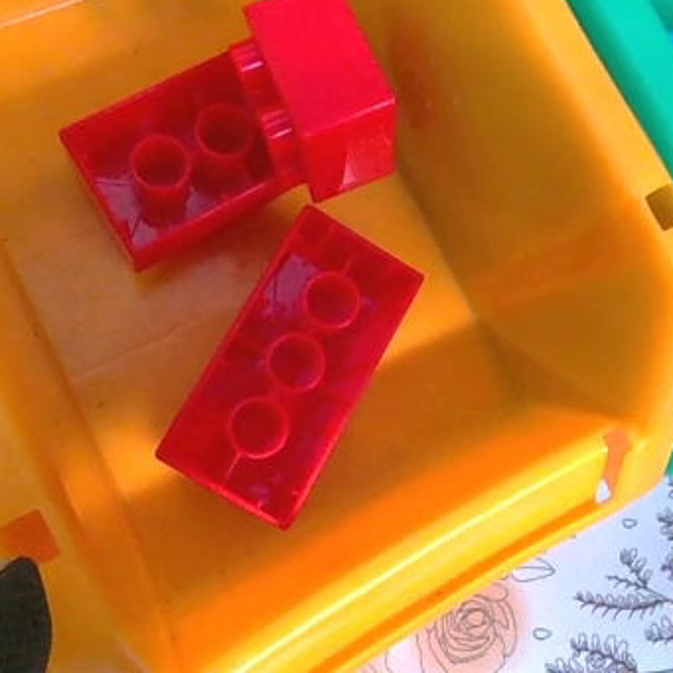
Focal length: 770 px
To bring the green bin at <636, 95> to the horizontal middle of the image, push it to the left.
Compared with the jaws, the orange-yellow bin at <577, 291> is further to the right in the image.
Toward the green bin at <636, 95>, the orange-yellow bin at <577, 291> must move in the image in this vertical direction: up.
